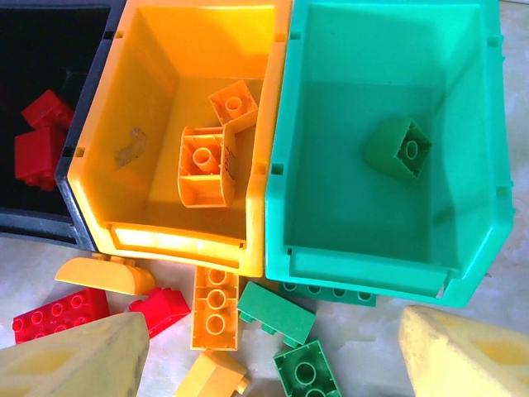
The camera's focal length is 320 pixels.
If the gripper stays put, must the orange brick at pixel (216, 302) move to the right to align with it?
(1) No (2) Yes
2
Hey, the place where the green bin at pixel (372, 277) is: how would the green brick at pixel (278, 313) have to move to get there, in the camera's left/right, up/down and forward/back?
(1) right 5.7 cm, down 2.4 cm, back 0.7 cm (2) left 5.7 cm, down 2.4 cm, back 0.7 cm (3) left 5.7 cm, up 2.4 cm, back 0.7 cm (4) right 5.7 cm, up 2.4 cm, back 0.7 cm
4
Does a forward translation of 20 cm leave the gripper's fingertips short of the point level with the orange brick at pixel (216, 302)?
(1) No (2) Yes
1
